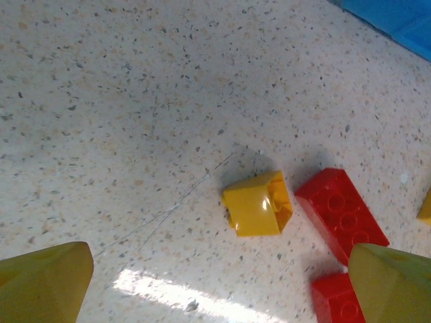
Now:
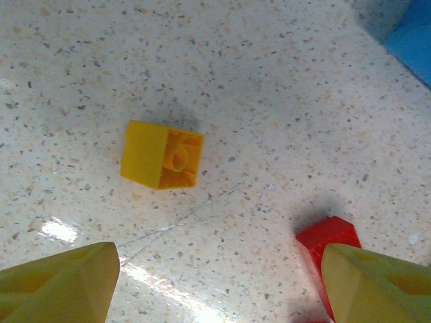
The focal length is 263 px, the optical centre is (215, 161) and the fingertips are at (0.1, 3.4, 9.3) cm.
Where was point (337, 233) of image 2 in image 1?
[331, 179]
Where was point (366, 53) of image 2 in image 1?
[324, 14]
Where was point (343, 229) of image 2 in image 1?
[336, 175]
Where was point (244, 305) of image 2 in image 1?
[260, 269]
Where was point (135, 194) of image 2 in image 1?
[137, 180]
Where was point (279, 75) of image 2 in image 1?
[249, 47]
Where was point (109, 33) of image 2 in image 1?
[86, 36]
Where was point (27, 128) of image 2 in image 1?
[24, 136]
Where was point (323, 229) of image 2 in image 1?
[318, 180]
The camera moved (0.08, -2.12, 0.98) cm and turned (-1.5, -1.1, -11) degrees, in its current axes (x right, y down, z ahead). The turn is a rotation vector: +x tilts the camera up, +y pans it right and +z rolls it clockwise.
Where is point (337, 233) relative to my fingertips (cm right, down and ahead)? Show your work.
Same point in image 1: (331, 179)
Lens distortion: small
Without the rotation = (331, 179) rotated by (1.5, 1.1, 11) degrees = (332, 195)
Disparity in y = 195 - 233 = -38 px
Pixels from centre = 195 - 161 = 34 px
Depth = (focal length * move down - pixels from centre * move ahead) / disparity = (263 * (-2.12) - 34 * 0.98) / (-38) = (-557.56 - 33.32) / (-38) = -590.88 / (-38) = 15.5 cm
Right of the camera = (x - centre x) * depth / focal length = (337 - 215) * 15.5 / 263 = 7.2 cm
Down from the camera = (y - centre y) * depth / focal length = (233 - 161) * 15.5 / 263 = 4.2 cm
Offset = (right, down, depth) - fingertips = (7.2, 4.2, 15.5) - (0.1, 3.4, 9.3) = (7.1, 0.8, 6.2) cm
Is that point where the fingertips would close? no
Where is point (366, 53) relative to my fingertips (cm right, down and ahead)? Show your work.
Same point in image 1: (324, 14)
Lens distortion: small
Without the rotation = (324, 14) rotated by (1.5, 1.1, 11) degrees = (359, 28)
Disparity in y = 28 - 53 = -25 px
Pixels from centre = 28 - 161 = -133 px
Depth = (focal length * move down - pixels from centre * move ahead) / disparity = (263 * (-2.12) - (-133) * 0.98) / (-25) = (-557.56 - (-130.34)) / (-25) = -427.22 / (-25) = 17.1 cm
Right of the camera: about 10.0 cm
Down from the camera: about -7.1 cm
Offset = (right, down, depth) - fingertips = (10.0, -7.1, 17.1) - (0.1, 3.4, 9.3) = (9.9, -10.5, 7.8) cm
Is that point where the fingertips would close? no
